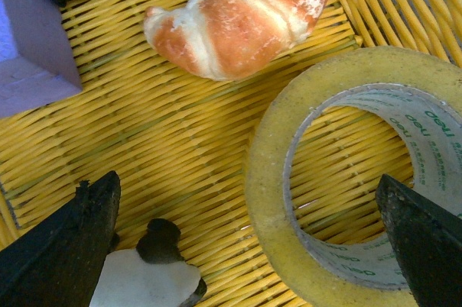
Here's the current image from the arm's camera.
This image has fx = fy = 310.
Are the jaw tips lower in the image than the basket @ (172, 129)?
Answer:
yes
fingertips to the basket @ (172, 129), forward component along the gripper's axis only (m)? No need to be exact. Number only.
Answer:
0.07
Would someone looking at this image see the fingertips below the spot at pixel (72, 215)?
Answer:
no
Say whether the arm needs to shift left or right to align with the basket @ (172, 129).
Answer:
left
